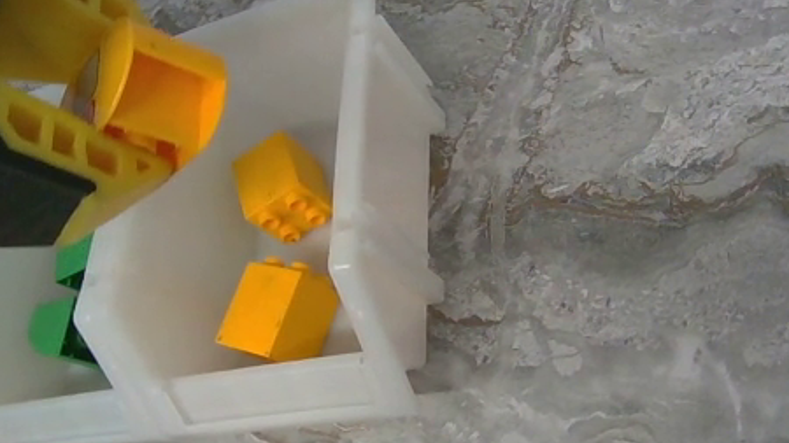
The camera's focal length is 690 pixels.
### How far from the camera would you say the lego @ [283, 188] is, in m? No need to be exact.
~0.32 m

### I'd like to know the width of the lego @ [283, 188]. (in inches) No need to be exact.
~2 in

